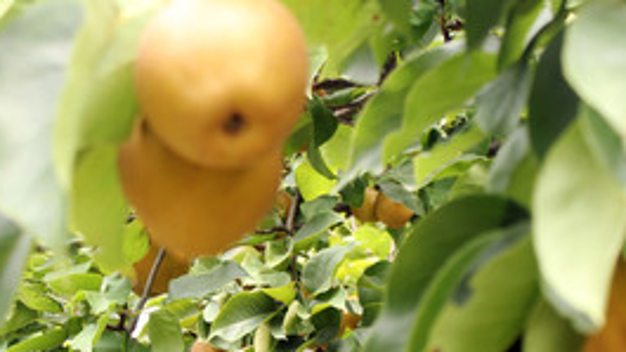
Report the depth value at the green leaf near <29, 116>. approx. 74 centimetres
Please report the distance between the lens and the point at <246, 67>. approx. 77 centimetres
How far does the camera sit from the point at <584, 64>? approx. 71 centimetres
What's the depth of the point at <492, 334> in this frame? approx. 78 centimetres
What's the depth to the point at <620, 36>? approx. 74 centimetres
